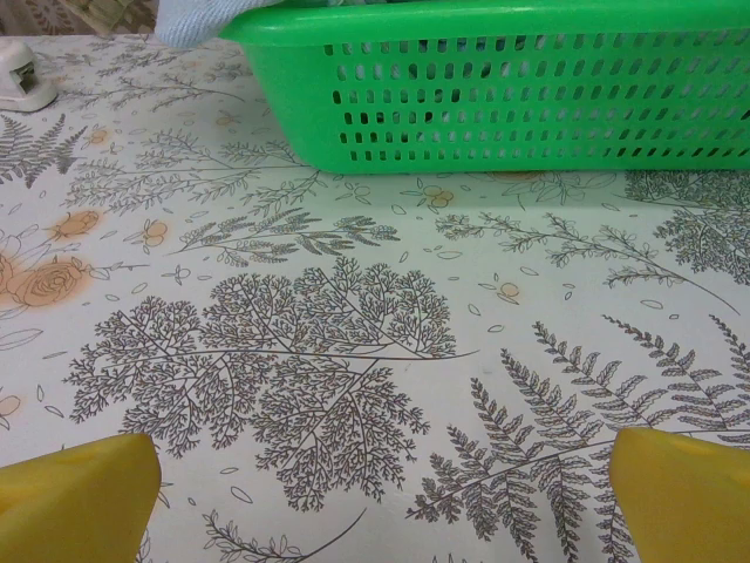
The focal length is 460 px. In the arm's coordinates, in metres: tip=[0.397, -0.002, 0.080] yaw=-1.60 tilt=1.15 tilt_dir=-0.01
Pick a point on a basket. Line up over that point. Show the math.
Basket: pixel (470, 85)
Where the gripper would land: (392, 530)
Gap right in the picture ≈ 0.039 m
Gap up in the picture ≈ 0.146 m
Picture right, in the arm's axes = (cos(yaw), sin(yaw)) = (cos(-1.60), sin(-1.60)) = (-0.029, -1.000)
Picture up, in the arm's axes = (-sin(yaw), cos(yaw)) = (1.000, -0.029)
Move = gap right × picture right + gap up × picture up = 0.039 × (-0.029, -1.000) + 0.146 × (1.000, -0.029) = (0.145, -0.043) m
Goal = tip + move = (0.397, -0.002) + (0.145, -0.043) = (0.542, -0.045) m
Distance to move = √(0.145² + (-0.043)²) = 0.151 m
Lined up to begin with (within 0.02 m)? 0.151 ≥ 0.02, so no
